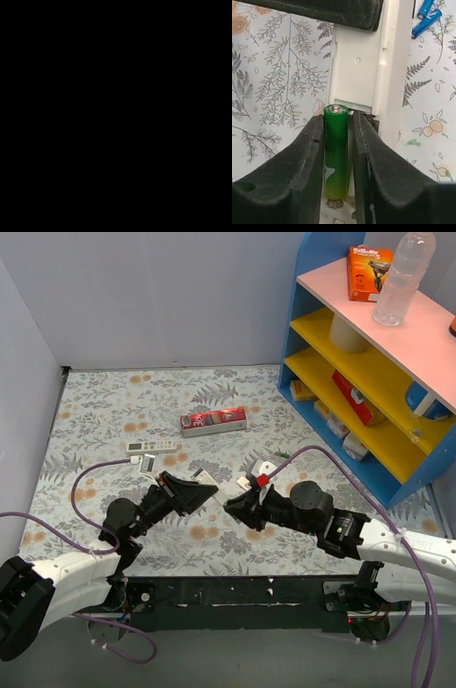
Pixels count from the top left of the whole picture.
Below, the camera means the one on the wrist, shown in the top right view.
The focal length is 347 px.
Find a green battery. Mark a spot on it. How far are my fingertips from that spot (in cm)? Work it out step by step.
Where the fingertips would meet: at (338, 123), depth ≈ 14.9 cm
Green battery: at (335, 159), depth ≈ 14.7 cm
Ahead = object depth - fingertip depth = 14.7 - 14.9 = -0.2 cm
Right of the fingertips ≈ -0.2 cm
Down from the fingertips ≈ 1.5 cm
Straight-line distance = sqrt(ahead^2 + right^2 + down^2) = sqrt((-0.2)^2 + (-0.2)^2 + 1.5^2) = 1.5 cm
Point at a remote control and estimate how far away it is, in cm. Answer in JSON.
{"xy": [364, 62], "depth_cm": 14.0}
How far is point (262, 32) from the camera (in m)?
0.406
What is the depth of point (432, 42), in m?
0.371
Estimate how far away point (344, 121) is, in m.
0.145
